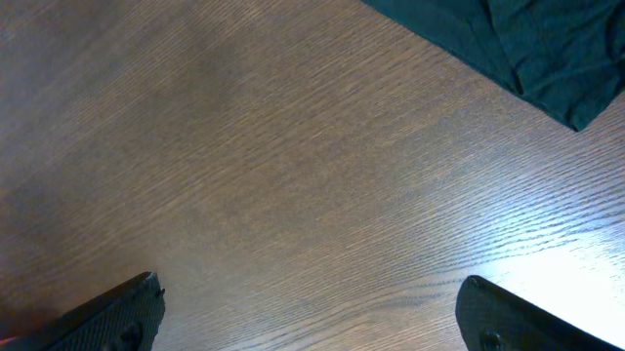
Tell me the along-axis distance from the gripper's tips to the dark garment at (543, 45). 0.171 metres
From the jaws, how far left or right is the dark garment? 0.165 metres to the right
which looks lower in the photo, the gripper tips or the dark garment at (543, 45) the gripper tips
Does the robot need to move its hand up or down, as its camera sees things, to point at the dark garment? up
